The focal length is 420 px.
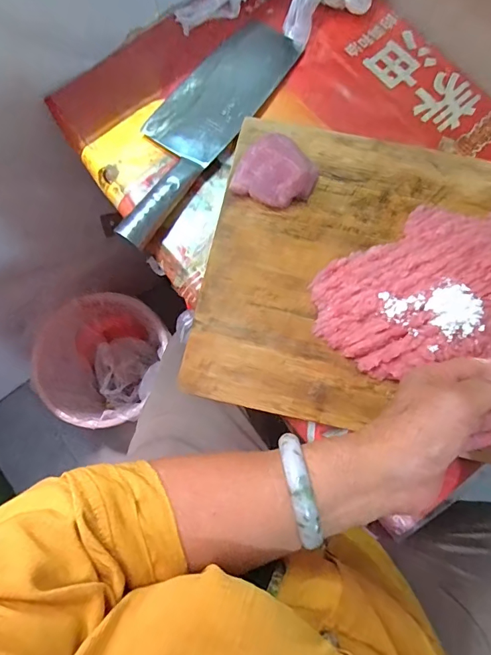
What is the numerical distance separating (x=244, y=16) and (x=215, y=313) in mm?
365

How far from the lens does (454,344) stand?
14.76 inches

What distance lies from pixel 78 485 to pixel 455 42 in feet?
1.925

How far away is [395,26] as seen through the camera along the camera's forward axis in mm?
484

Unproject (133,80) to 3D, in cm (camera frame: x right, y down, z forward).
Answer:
(-12.9, -28.5, 48.3)

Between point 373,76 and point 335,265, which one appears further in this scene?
point 373,76

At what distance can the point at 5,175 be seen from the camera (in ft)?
1.953

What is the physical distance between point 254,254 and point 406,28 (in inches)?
13.05

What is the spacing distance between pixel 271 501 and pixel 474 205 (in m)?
0.354

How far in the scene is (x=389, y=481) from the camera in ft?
0.827

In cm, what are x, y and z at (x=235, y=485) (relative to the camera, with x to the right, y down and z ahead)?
(-0.6, 9.5, 25.2)

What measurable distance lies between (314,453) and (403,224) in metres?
0.263

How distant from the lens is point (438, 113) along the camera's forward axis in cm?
46.5

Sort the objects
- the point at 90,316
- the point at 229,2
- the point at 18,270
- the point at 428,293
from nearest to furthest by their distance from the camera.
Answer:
1. the point at 428,293
2. the point at 229,2
3. the point at 18,270
4. the point at 90,316

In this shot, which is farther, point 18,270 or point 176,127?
point 18,270

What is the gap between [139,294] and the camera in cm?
93.9

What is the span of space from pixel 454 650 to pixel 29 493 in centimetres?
45.6

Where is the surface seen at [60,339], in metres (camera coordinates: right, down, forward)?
(-0.382, 0.025, 0.865)

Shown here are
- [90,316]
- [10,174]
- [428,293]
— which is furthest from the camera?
[90,316]

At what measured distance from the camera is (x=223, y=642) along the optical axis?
187 millimetres

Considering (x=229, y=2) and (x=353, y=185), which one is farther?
(x=229, y=2)

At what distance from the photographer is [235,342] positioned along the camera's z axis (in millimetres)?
400

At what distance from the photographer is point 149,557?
23.3 centimetres
